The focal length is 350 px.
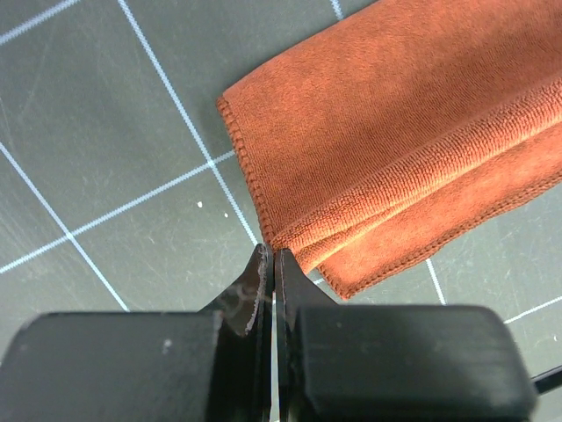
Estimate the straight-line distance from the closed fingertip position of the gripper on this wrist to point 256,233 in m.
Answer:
0.084

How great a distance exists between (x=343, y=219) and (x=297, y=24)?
12.1 cm

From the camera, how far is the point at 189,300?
0.244 meters

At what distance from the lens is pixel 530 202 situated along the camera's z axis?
9.47 inches

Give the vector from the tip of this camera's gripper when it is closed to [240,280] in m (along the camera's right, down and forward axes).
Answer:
(-0.009, 0.002, -0.046)

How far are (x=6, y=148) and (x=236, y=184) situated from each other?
5.36 inches

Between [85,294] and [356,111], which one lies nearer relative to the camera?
[356,111]

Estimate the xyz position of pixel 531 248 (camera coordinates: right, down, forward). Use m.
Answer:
(0.186, 0.026, 0.253)

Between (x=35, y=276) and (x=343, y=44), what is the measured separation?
0.800ft

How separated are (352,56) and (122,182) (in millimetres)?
154

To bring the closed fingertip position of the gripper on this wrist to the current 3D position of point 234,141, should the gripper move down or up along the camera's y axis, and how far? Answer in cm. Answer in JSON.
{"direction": "up", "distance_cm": 5.6}

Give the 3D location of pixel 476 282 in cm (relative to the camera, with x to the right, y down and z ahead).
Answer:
(14.8, 5.3, 25.9)

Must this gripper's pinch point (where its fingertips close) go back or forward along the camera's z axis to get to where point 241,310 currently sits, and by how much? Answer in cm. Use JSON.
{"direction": "back", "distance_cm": 7.0}

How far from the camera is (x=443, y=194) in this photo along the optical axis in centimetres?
22.2

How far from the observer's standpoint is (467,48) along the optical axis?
18.2 centimetres

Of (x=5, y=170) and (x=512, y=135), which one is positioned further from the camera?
(x=5, y=170)

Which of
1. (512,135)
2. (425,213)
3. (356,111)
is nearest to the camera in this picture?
(512,135)

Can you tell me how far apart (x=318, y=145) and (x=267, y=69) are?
0.054m

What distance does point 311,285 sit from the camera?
9.9 centimetres

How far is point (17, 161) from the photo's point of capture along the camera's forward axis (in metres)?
0.203

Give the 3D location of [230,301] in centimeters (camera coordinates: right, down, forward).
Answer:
(-1.3, 2.2, 8.6)

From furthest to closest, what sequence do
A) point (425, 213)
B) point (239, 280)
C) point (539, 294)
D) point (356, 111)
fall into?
point (539, 294) → point (425, 213) → point (356, 111) → point (239, 280)

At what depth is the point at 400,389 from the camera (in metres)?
0.030

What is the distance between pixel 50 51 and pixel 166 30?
64 mm

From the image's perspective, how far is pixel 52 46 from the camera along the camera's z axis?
0.609 feet

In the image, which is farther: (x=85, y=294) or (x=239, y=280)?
(x=85, y=294)

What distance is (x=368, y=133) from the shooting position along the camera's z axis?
0.579 ft
